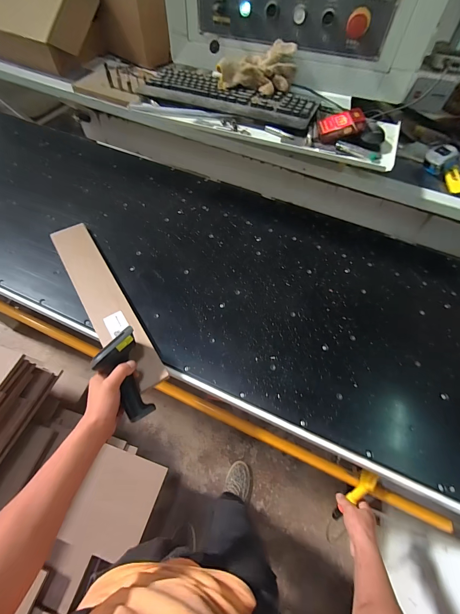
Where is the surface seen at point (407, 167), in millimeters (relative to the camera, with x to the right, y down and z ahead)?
(496, -390, 766)

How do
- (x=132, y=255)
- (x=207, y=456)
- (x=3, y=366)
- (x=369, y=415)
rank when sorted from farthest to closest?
(x=207, y=456) > (x=3, y=366) > (x=132, y=255) > (x=369, y=415)

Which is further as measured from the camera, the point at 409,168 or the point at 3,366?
the point at 3,366

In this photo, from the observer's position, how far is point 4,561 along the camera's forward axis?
0.30 metres

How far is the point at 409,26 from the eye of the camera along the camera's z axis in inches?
22.13

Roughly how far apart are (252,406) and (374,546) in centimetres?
35.3

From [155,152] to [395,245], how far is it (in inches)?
42.66

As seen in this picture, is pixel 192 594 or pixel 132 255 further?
pixel 132 255

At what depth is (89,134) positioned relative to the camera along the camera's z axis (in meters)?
1.25

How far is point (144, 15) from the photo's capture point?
82.4 centimetres

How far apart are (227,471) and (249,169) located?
136.1 cm

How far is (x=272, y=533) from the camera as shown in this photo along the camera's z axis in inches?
47.36

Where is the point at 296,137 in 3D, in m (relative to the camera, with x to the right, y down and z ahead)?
(0.149, -0.378, 0.614)

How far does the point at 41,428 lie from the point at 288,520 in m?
1.12

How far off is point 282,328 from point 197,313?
0.20m

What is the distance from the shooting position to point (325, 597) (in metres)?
1.06

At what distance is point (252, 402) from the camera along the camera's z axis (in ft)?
1.77

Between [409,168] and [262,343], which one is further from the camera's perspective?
[409,168]

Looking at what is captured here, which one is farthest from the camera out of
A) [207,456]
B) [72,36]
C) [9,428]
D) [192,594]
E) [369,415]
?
[207,456]

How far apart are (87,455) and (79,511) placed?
85.1 centimetres

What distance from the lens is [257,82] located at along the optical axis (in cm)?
67.6

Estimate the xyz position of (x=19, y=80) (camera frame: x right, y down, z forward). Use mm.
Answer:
(-773, -830, 1010)

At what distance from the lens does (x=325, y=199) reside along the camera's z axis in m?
1.08
